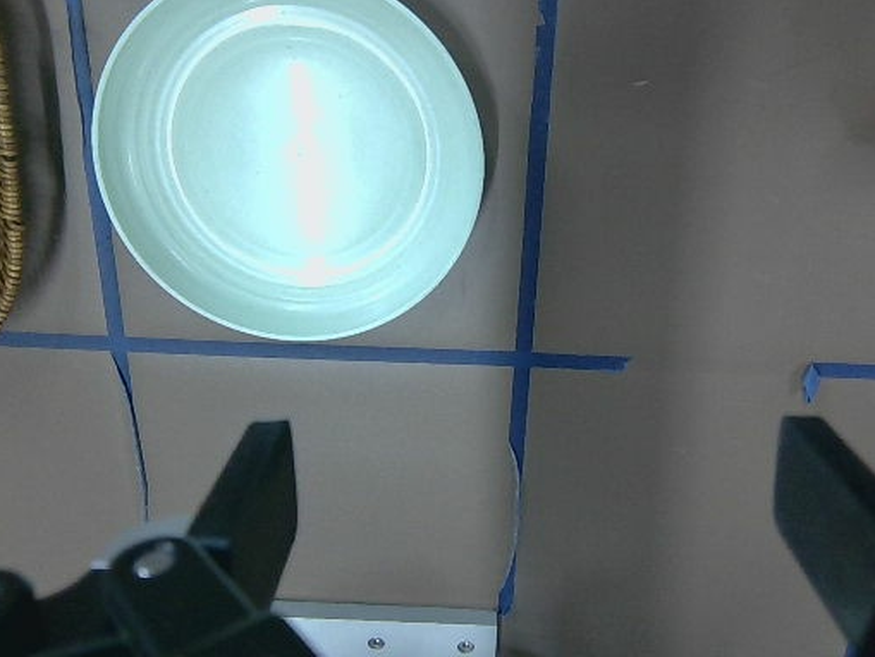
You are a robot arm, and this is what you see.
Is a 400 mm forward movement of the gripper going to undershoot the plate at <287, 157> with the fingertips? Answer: no
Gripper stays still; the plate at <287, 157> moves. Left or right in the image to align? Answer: right
